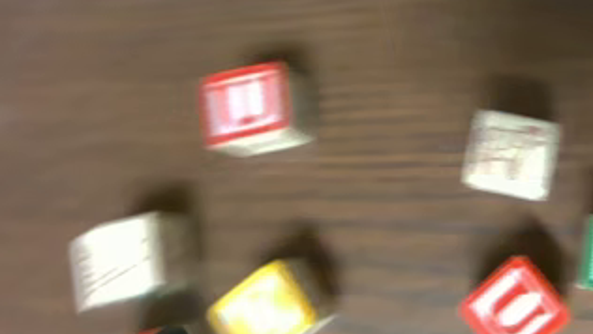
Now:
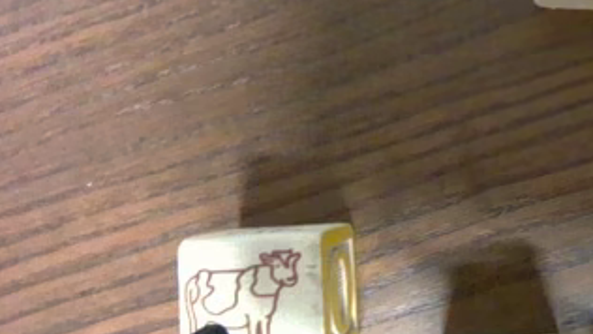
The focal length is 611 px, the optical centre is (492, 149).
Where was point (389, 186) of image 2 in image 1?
[579, 123]
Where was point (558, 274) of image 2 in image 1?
out of view
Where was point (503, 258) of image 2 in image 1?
out of view
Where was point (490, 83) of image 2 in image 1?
out of view
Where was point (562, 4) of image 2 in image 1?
out of view
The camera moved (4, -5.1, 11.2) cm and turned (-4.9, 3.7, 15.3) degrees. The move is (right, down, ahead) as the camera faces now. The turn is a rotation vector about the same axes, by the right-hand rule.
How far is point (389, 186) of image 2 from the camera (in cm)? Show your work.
In image 1: (579, 123)
Lens distortion: small
With the camera's turn undone = (579, 123) rotated by (4.9, -3.7, -15.3) degrees = (523, 54)
Disparity in x = 523 - 389 = 134 px
Pixels from centre = 523 - 492 = 31 px
Depth = (focal length * move right - pixels from centre * move ahead) / disparity = (611 * 4 - 31 * 11.2) / 134 = (2444 - 347.2) / 134 = 2096.8 / 134 = 15.6 cm
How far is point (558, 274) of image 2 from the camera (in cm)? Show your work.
In image 1: out of view, so can't triangulate
Depth by eye ≈ 15.4 cm
